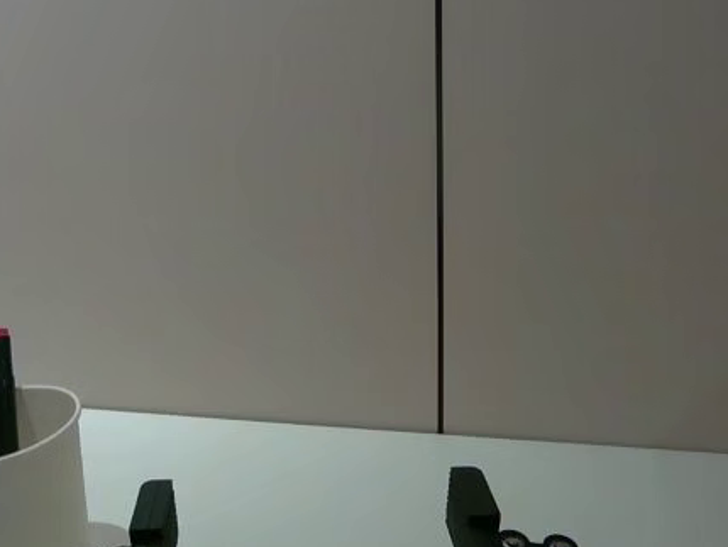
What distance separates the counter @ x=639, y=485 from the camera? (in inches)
I'd say 17.9 in.
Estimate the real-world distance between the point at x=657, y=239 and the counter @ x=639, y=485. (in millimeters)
Roughly 163 mm.
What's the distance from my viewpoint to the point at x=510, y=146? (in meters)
The camera is 0.447 m from the point at x=510, y=146.
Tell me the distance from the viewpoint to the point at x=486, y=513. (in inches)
It's about 5.8 in away.
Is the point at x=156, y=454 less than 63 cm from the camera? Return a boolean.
True
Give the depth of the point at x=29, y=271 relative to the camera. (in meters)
Estimated at 0.540 m.
